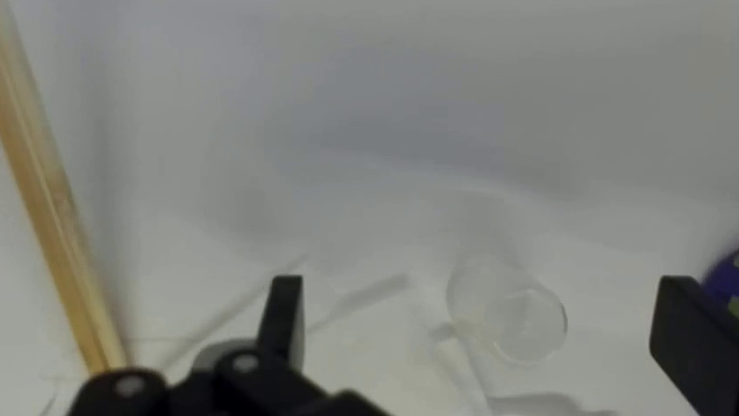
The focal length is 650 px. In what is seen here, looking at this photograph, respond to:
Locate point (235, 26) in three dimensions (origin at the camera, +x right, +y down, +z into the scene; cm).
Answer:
(-3.6, -4.9, 17.6)

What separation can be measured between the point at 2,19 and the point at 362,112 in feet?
0.318

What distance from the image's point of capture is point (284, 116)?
0.181 m

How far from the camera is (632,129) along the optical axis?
0.193 m

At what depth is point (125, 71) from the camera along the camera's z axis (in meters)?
0.174

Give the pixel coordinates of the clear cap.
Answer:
[521,322]

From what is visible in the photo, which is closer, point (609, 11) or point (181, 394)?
point (181, 394)

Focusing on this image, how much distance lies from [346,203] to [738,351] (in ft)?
0.335

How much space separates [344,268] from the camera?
18.8 centimetres

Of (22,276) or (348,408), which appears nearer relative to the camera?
(348,408)

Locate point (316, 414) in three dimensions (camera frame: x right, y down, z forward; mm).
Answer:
(-8, 30, 93)

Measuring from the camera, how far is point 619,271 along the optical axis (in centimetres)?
19.8

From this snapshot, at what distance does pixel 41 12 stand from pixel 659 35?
0.562ft

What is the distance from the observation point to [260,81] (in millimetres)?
179

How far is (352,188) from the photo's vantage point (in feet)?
0.608

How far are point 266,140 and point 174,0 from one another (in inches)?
1.73

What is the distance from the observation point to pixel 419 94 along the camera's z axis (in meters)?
0.184
